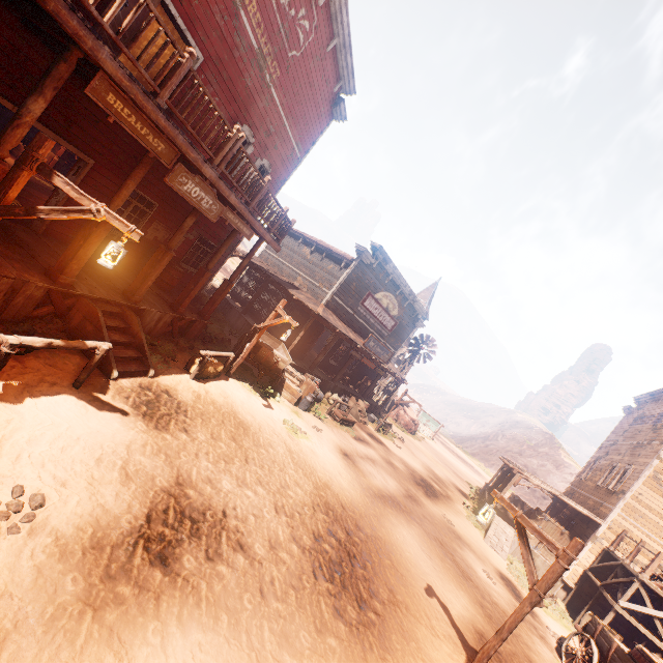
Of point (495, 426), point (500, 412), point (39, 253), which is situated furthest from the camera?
point (500, 412)

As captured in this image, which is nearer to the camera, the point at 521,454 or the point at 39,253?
the point at 39,253

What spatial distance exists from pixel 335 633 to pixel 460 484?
2377cm

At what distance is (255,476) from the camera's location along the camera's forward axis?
7.42 m

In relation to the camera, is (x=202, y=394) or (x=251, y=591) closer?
(x=251, y=591)

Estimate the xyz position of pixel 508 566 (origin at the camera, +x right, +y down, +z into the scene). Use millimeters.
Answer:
(7551, 10031, 14172)

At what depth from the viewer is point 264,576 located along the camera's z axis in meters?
5.16

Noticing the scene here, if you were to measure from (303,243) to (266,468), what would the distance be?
16.4 meters

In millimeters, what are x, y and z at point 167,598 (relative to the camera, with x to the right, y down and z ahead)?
(-1937, 3146, 3910)

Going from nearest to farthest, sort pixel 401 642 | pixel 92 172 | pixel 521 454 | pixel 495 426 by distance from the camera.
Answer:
pixel 401 642
pixel 92 172
pixel 521 454
pixel 495 426

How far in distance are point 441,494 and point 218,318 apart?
15541 millimetres

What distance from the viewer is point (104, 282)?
8562 millimetres

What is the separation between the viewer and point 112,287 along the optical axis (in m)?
8.65

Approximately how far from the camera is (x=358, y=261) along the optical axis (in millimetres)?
18719

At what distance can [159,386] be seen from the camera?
797 centimetres

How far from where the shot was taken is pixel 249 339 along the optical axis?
14117mm

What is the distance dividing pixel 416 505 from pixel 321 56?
18092 mm

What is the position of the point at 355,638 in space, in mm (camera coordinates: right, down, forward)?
(389, 4908, 5297)

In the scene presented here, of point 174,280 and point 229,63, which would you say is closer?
point 229,63

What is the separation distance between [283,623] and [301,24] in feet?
51.4

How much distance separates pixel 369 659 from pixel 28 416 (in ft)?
20.6

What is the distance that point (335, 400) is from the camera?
54.3ft

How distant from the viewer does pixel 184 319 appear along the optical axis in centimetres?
1128
